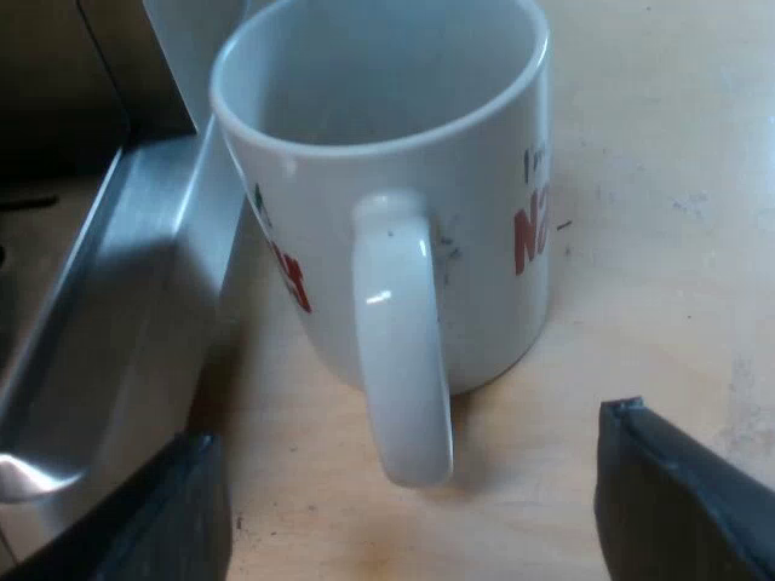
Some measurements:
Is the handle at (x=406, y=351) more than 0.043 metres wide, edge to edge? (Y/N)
N
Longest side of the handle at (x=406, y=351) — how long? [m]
Around 0.066 metres long.
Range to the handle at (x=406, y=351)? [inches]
5.8 inches or so.
